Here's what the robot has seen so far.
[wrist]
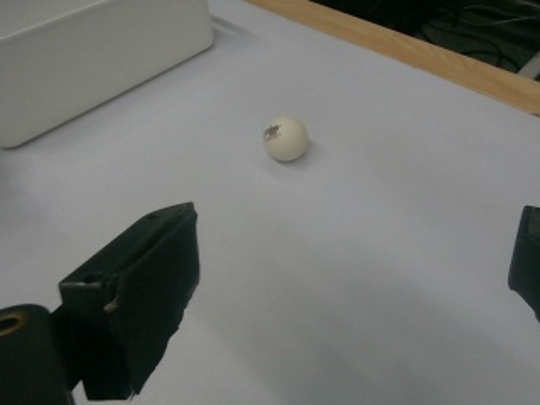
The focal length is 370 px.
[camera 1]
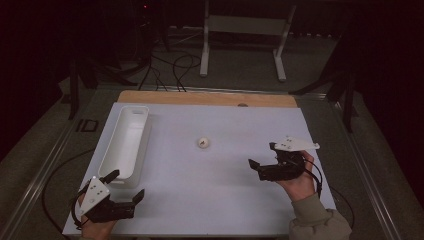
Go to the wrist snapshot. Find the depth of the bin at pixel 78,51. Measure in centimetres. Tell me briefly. 34.4 cm or so.
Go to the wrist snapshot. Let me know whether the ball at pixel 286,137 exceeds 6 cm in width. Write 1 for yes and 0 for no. 0
